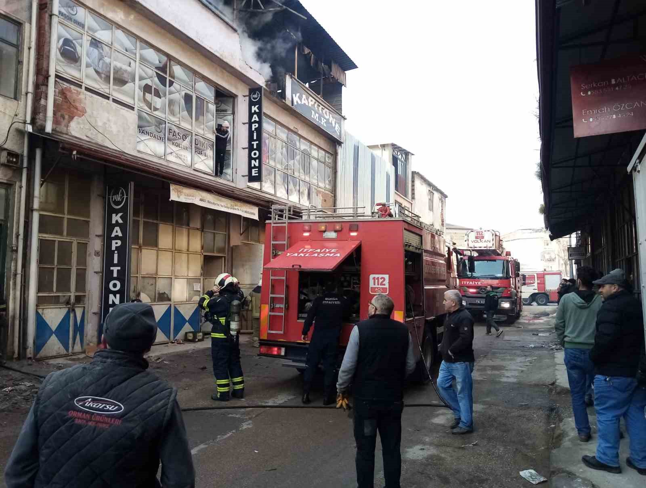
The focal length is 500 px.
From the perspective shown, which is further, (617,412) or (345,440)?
(345,440)

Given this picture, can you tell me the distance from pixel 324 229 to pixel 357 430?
184 inches

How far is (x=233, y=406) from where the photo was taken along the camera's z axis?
7.11 metres

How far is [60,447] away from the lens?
74.5 inches

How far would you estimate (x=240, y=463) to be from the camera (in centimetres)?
495

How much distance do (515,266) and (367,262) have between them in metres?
16.2

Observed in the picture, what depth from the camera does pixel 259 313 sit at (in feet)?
49.8

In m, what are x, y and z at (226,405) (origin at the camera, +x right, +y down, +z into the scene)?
(-1.39, 2.32, 7.15)

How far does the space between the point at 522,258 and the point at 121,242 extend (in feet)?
136

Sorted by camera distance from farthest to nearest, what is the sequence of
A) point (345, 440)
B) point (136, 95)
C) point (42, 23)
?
1. point (136, 95)
2. point (42, 23)
3. point (345, 440)

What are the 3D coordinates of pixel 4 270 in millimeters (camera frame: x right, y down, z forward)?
(-5703, 477, 8906)

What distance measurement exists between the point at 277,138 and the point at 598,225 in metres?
11.4

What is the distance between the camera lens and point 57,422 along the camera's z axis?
1.92m

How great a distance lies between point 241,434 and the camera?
5898mm

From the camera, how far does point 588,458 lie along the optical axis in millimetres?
4750

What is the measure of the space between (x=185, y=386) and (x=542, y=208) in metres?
17.0

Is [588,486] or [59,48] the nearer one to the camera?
[588,486]

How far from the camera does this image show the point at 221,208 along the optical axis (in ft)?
41.7

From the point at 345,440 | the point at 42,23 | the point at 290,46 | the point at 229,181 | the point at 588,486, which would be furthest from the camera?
the point at 290,46

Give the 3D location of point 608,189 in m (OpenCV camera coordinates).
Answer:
(6.87, -1.30, 11.99)

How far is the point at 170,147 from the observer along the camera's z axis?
42.2 feet

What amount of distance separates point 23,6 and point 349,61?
15.8m

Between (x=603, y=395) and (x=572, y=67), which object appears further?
(x=572, y=67)
